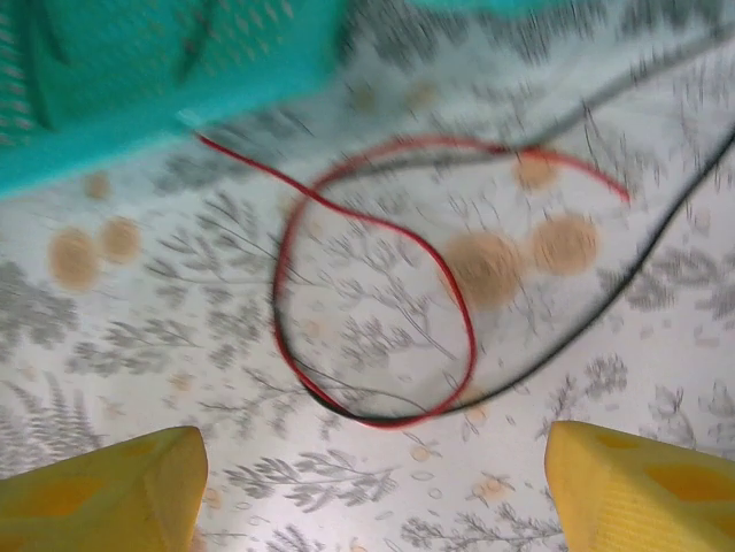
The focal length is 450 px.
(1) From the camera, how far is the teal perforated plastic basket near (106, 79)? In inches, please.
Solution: Approximately 10.6 in.
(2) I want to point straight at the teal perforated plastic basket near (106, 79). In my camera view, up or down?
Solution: Up.
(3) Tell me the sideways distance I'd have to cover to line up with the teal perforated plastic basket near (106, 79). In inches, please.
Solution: Roughly 6.3 in to the left.
